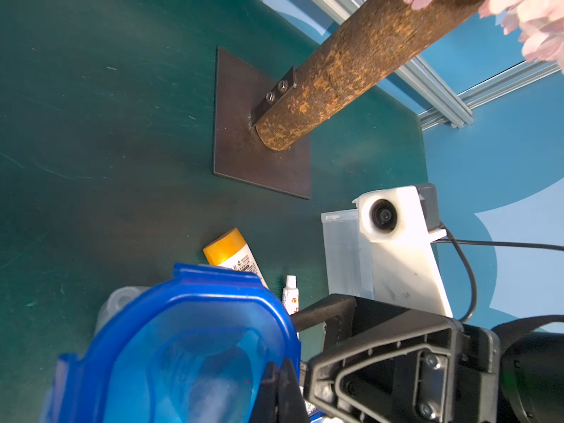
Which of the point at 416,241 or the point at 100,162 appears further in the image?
the point at 100,162

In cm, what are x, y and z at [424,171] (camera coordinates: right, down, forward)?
(34.6, -8.8, 59.2)

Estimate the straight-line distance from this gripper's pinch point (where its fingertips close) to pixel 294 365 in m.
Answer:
0.017

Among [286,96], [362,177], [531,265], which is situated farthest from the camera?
[531,265]

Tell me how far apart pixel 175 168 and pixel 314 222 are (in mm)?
183

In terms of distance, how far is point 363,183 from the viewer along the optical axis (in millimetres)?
413

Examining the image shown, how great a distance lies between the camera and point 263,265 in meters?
0.262

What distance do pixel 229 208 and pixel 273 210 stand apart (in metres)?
0.057

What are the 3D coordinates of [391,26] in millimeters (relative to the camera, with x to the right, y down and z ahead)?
(72, -113, 168)

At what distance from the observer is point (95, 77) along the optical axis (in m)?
0.195

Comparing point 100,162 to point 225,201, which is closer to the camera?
point 100,162

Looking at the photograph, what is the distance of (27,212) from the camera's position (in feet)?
0.510

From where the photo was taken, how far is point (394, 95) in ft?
1.765

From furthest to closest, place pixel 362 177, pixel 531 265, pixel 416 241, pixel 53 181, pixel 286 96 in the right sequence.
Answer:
pixel 531 265 > pixel 362 177 > pixel 286 96 > pixel 53 181 > pixel 416 241

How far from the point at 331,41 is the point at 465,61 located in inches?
18.27

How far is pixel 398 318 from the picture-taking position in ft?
0.412

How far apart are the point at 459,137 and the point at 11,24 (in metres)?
0.749

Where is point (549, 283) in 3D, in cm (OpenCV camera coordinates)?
(53.6, 13.4, 47.6)

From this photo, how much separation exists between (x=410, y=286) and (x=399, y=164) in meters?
0.421

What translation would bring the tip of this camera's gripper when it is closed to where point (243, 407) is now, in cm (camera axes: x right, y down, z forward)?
(-1.6, 2.4, 0.9)

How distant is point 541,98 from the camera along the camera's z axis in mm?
504

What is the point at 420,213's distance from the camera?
0.136 meters

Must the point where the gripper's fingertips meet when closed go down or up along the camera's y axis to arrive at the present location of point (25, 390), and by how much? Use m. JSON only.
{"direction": "down", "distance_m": 0.048}

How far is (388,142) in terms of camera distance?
0.490 meters

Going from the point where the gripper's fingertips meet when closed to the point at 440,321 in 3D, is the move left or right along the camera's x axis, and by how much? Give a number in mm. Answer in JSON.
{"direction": "right", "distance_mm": 82}

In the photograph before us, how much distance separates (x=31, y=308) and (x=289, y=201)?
0.241 metres

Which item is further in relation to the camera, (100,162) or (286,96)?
(286,96)
